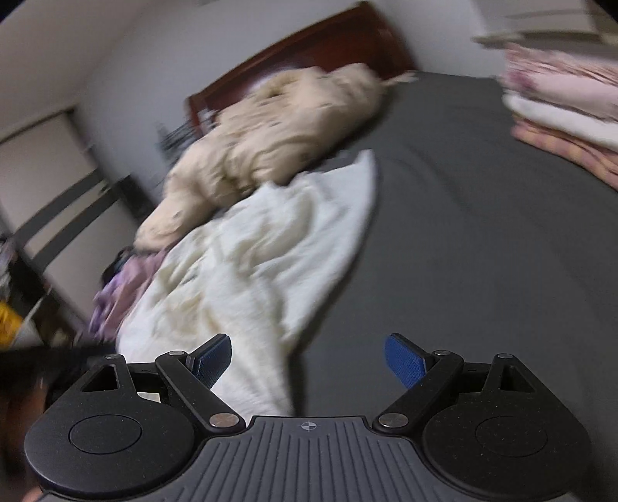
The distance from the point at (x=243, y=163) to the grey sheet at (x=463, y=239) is 62 centimetres.
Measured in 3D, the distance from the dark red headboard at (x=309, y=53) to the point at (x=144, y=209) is 194 centimetres.
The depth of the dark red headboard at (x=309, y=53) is 150 centimetres.
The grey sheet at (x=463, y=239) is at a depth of 26 centimetres.
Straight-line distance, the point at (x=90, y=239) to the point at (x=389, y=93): 234 centimetres.
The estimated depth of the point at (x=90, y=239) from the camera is 184 centimetres.
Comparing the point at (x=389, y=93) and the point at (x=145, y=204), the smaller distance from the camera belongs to the point at (x=389, y=93).
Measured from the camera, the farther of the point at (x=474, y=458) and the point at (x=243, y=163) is the point at (x=243, y=163).
